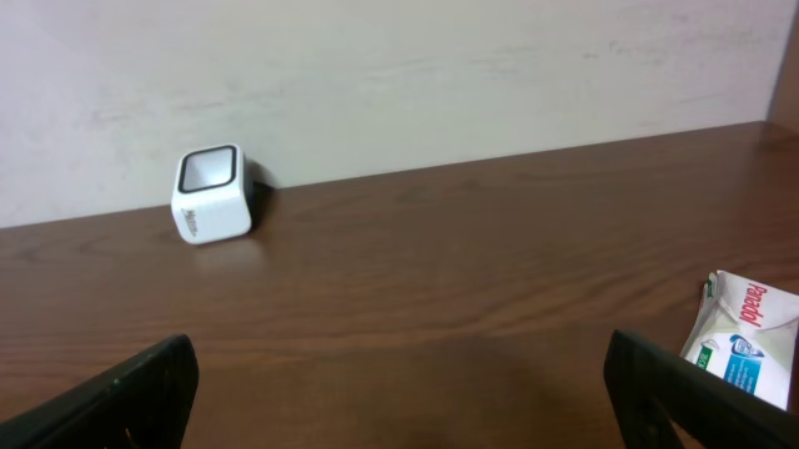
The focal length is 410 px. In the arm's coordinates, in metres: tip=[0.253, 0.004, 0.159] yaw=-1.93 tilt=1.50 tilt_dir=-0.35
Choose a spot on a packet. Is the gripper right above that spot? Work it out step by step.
Packet: pixel (742, 341)
Where the gripper would land: below the picture
Offset right in the picture ≈ 0.192 m
Offset up in the picture ≈ 0.117 m
Picture right, in the arm's axes = (cos(yaw), sin(yaw)) = (cos(-1.93), sin(-1.93)) = (-0.352, -0.936)
Picture up, in the arm's axes = (-sin(yaw), cos(yaw)) = (0.936, -0.352)
Move = offset right × picture right + offset up × picture up = 0.192 × (-0.352, -0.936) + 0.117 × (0.936, -0.352) = (0.042, -0.221) m
New position = tip + move = (0.253, 0.004) + (0.042, -0.221) = (0.295, -0.217) m
Length of the move = √(0.042² + (-0.221)²) = 0.225 m
Lined up (within 0.02 m)? 0.225 ≥ 0.02, so no
